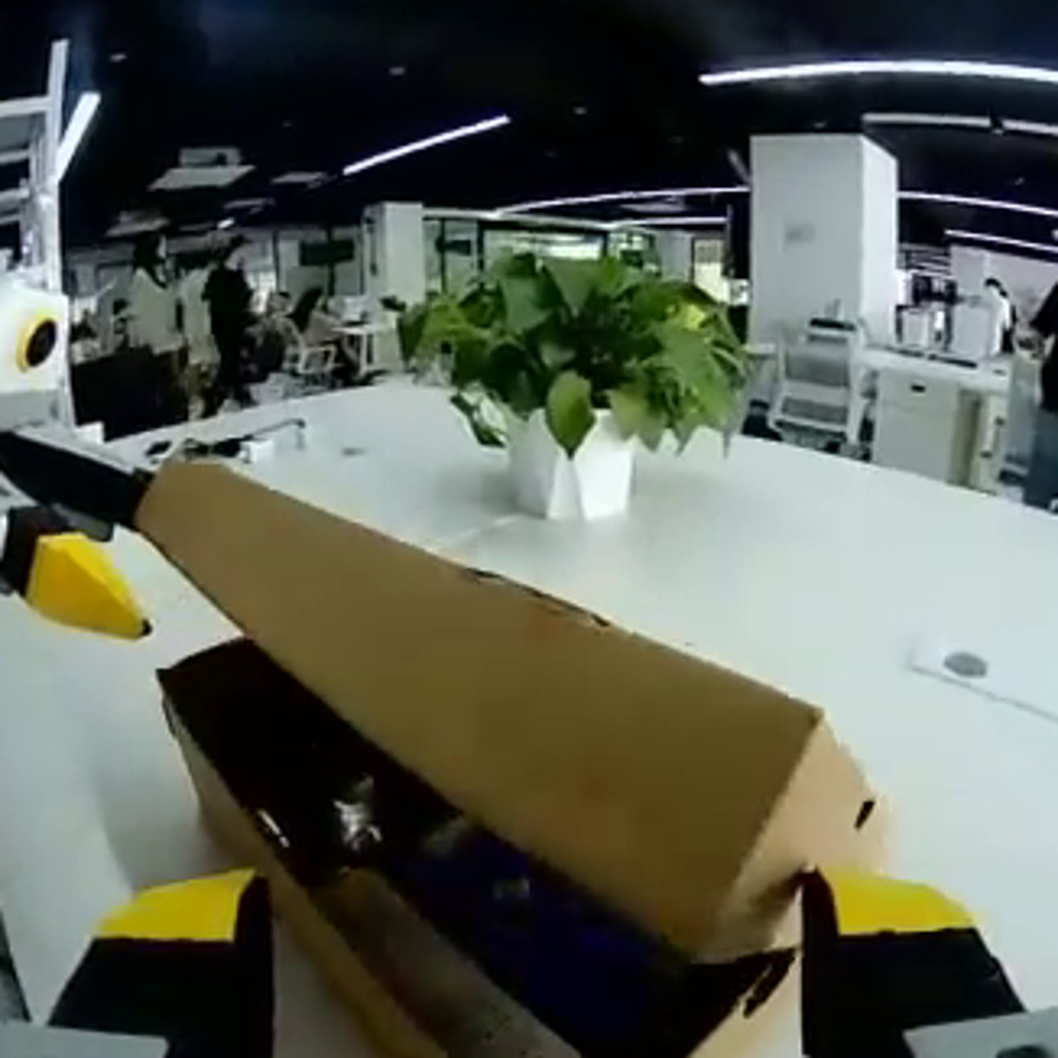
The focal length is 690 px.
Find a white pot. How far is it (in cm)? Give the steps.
Position in the image: (589, 481)
Endpoints: (511, 465), (631, 465)
Apparent size = 631 − 511 = 120 px
Real size ≈ 13.5 cm
Distance from the camera = focal length × real size / apparent size = 690 × 13.5 / 120 = 77.6 cm
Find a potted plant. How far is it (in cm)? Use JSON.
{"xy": [576, 358], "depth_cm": 65.2}
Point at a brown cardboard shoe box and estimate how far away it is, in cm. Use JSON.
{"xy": [345, 640], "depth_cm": 14.7}
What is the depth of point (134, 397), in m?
2.412
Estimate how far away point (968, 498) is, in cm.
86.4
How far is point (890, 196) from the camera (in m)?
4.645
